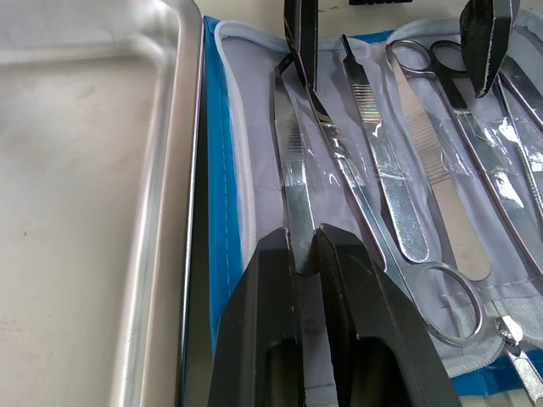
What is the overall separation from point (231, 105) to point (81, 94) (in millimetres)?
93

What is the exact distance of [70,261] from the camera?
12.2cm

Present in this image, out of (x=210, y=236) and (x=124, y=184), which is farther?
(x=124, y=184)

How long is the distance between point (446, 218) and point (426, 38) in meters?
0.106

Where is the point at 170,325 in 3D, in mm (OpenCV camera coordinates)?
(-28, 33, 90)

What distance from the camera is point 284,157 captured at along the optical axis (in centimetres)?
12.6

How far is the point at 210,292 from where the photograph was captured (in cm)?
9.1

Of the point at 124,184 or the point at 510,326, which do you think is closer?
the point at 510,326

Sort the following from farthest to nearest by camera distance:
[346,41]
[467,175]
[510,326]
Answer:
[346,41], [467,175], [510,326]

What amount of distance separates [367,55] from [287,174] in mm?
93

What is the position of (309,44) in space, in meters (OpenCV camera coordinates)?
(0.016, -0.070, 0.147)

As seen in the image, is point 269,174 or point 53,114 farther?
point 53,114

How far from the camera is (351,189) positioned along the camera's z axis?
0.120 m

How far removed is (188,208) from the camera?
0.108 meters

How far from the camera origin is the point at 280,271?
71mm

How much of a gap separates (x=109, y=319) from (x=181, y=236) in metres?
0.041

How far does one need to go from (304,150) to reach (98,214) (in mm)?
86

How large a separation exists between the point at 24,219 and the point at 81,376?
0.067 metres

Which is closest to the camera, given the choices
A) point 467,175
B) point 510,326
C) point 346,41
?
point 510,326

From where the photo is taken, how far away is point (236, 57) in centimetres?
14.6

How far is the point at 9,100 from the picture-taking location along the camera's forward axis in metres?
0.167

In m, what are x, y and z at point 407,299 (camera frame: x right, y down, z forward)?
(0.027, 0.019, 0.065)

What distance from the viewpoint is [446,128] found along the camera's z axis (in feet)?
0.465
